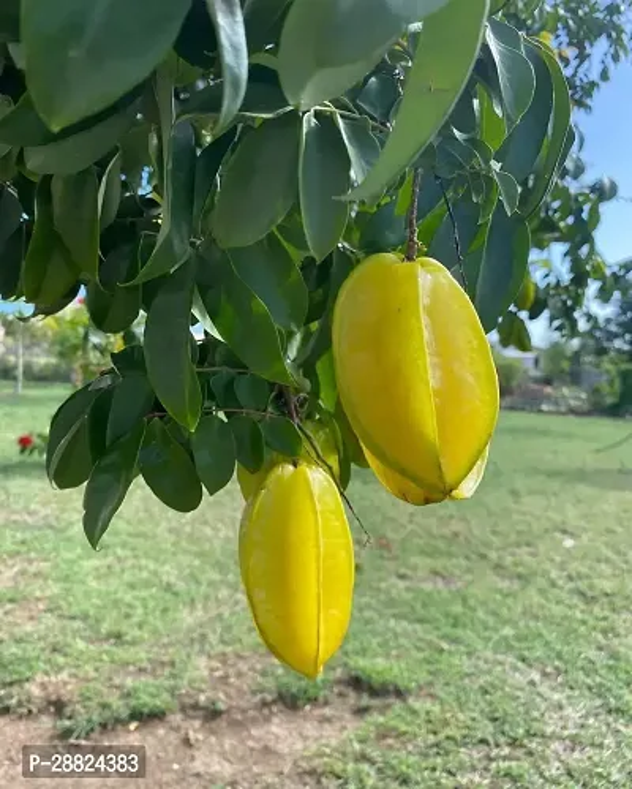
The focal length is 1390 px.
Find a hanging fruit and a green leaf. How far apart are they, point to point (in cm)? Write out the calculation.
Hanging fruit: at (416, 372), depth ≈ 57.8 cm
Green leaf: at (174, 348), depth ≈ 64.4 cm
Offset across the image ≈ 10.8 cm
Depth offset = 64.4 - 57.8 = 6.6 cm
Straight-line distance = sqrt(offset across the image^2 + depth offset^2) = sqrt(10.8^2 + 6.6^2) = 12.7 cm
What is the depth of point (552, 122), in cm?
65.8
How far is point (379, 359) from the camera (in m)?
0.581
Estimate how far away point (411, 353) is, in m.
0.580
